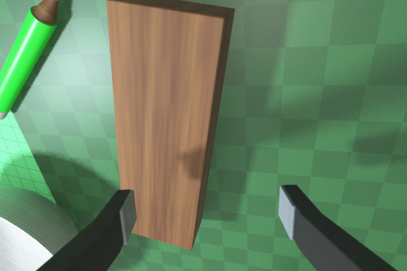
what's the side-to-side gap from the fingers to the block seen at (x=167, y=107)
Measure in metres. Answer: Measured sideways from the fingers, the position of the block seen at (x=167, y=107) is 0.021m left.
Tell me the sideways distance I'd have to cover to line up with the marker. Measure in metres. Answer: The left/right displacement of the marker relative to the tool tip is 0.116m left.
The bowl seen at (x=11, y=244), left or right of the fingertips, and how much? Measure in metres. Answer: To line the gripper up with the bowl, it needs to move 0.214m left.
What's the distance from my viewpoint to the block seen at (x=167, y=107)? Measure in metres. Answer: From the viewpoint of this photo, the block seen at (x=167, y=107) is 0.148m away.
